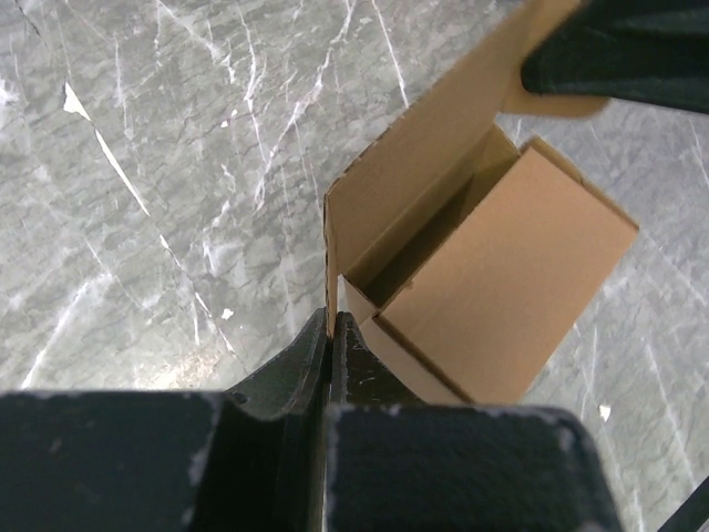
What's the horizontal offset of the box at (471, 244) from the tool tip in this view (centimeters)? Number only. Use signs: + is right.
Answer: 5.3
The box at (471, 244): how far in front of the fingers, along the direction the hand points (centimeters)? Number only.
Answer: 3.7
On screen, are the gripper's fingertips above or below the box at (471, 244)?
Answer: below
